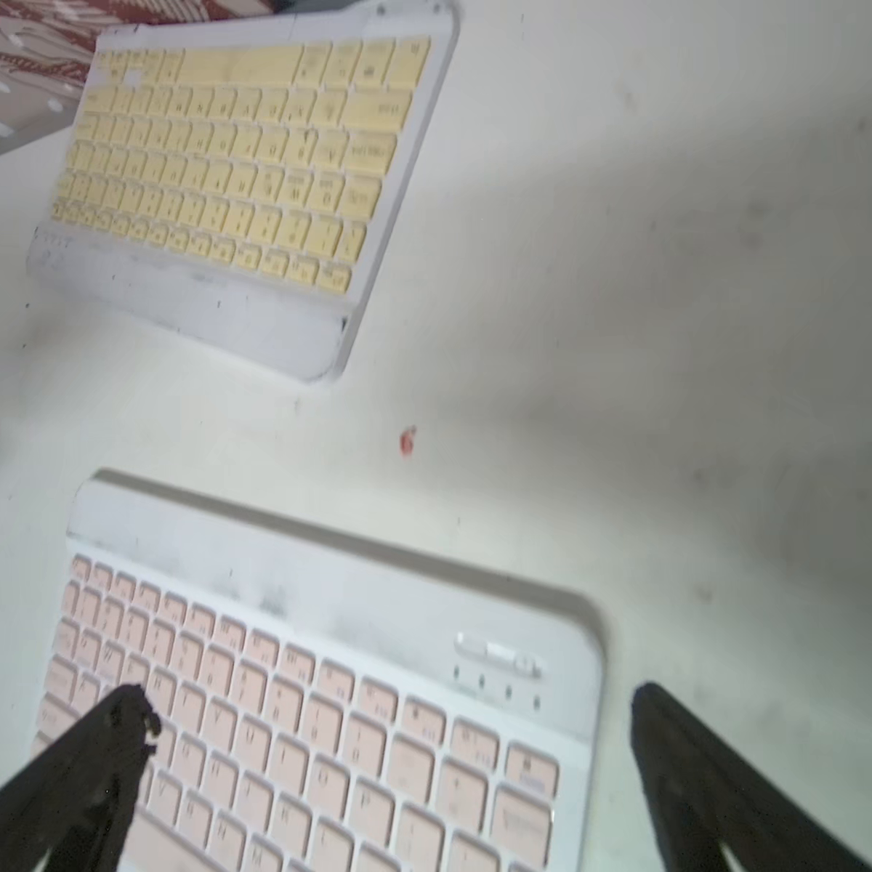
(1) distance gripper fingertips→the yellow keyboard at (243, 147)? Report lengths in mm. Return JSON.
Solution: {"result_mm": 239}
(2) Q: how far are the fingertips from the pink-keyed keyboard at (311, 767)? Report lengths in mm. Return JSON.
Solution: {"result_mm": 104}
